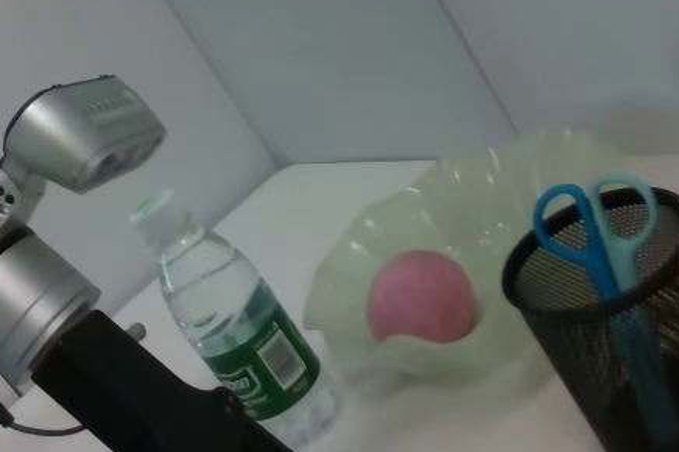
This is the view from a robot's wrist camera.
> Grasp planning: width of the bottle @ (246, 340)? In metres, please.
0.058 m.
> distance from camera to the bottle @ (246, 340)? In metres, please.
0.562 m.
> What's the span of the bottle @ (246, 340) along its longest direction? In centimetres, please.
17.9 cm.
